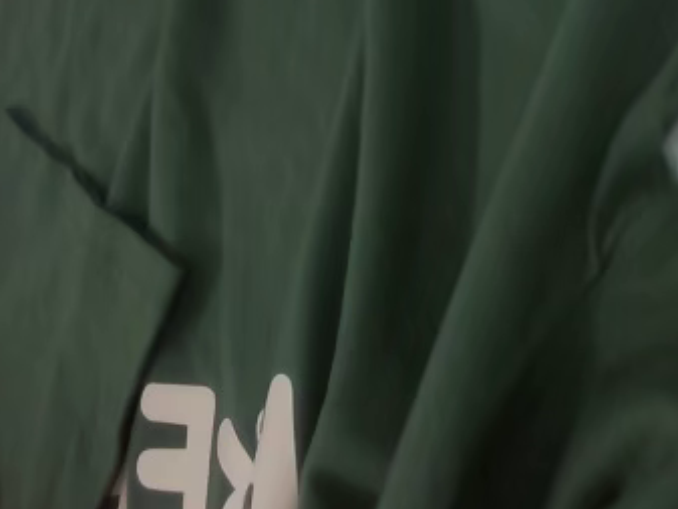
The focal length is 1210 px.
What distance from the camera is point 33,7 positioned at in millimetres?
518

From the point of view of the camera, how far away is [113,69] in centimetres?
45.4

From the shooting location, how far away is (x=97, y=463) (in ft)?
1.369

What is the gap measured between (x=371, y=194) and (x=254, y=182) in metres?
0.076

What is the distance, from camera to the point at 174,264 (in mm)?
390

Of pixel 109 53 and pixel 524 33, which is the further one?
pixel 109 53

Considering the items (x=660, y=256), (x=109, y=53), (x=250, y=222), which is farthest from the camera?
(x=109, y=53)

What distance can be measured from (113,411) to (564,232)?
202 millimetres

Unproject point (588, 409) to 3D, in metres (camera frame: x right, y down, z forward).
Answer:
(0.053, 0.033, 0.259)

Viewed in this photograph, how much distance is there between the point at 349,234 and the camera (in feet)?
1.052

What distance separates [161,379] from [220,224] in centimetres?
5.5

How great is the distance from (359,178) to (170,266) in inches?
3.95

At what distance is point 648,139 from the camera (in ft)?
0.838

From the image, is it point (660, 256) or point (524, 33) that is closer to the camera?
point (660, 256)

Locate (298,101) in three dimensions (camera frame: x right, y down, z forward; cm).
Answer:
(-1.2, -4.6, 36.1)

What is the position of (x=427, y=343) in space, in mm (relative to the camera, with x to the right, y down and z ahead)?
(22, 22, 298)

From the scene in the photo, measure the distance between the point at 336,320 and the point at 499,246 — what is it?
66 millimetres

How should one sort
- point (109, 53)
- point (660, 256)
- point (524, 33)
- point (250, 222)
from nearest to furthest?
point (660, 256)
point (524, 33)
point (250, 222)
point (109, 53)

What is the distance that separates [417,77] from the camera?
308 millimetres

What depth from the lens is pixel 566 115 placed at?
0.261 m

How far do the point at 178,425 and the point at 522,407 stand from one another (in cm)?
15.1

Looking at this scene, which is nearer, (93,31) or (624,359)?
(624,359)

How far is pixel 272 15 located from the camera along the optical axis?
14.87 inches
